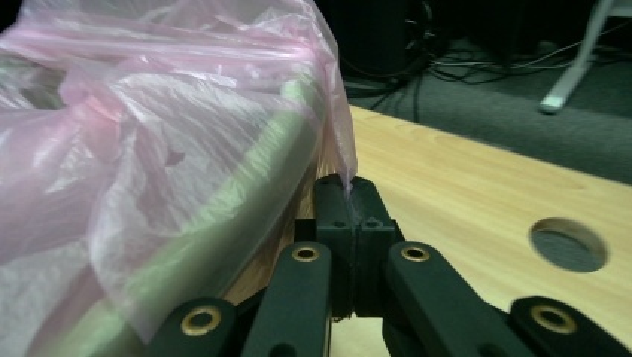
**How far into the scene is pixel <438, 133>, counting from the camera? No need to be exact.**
14in

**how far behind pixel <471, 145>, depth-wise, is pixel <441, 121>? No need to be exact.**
41in

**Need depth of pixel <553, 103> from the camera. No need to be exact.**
51in

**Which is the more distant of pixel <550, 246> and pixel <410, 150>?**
Pixel <410, 150>

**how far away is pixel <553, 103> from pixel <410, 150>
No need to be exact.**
51in

